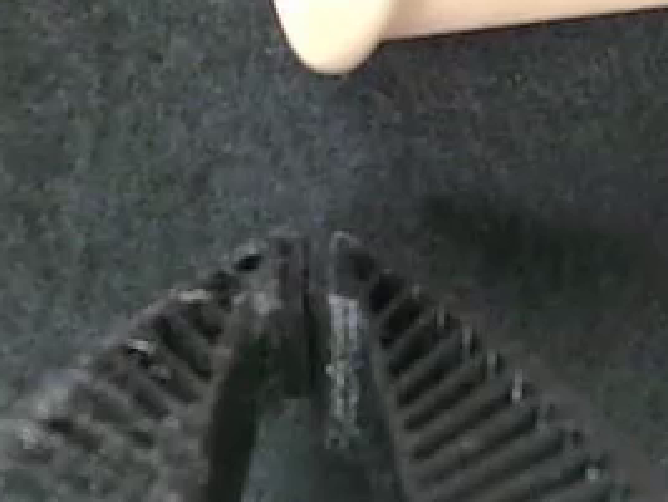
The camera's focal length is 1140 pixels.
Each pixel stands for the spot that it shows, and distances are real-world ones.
How far are the spot at 297,445 and the spot at 606,352 from each other? approx. 4.1 centimetres
Give me the depth of the spot at 59,119. approx. 14.3 centimetres
I want to know how far the spot at 521,227 is from the camera. approx. 14.7 centimetres
is the camera less than 6 centimetres away from the spot at 606,352
Answer yes or no. no
Is the spot at 568,101 less than 25 centimetres from the camera? Answer yes or no. yes
Estimate how far from the lens the spot at 297,445 is. approx. 14.8 centimetres
What's the camera's distance to the spot at 212,176? approx. 14.4 centimetres
Are the camera and the spot at 664,229 more than 8.9 centimetres apart? Answer yes or no. yes
